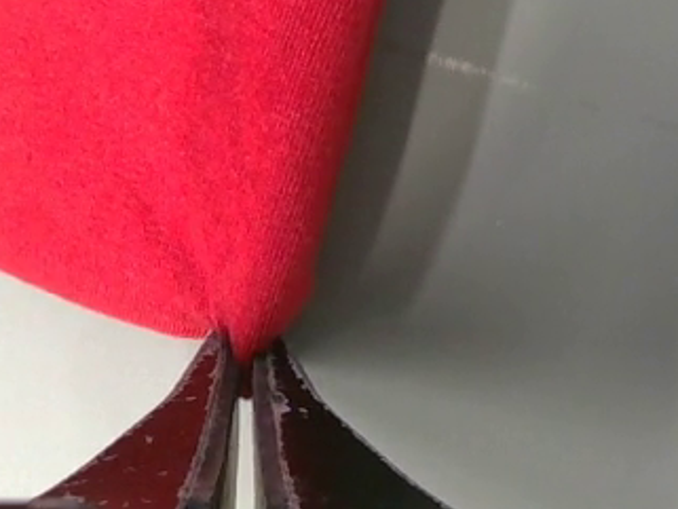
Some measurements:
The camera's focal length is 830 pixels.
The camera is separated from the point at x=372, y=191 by 13.4 centimetres.
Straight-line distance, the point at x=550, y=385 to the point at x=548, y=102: 4.5 centimetres.
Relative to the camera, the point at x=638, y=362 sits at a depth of 12.6 centimetres.
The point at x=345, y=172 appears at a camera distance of 13.5 centimetres.
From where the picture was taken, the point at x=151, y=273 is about 14.5 centimetres away.
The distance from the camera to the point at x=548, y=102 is 11.7 centimetres.
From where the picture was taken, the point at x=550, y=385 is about 13.3 centimetres away.
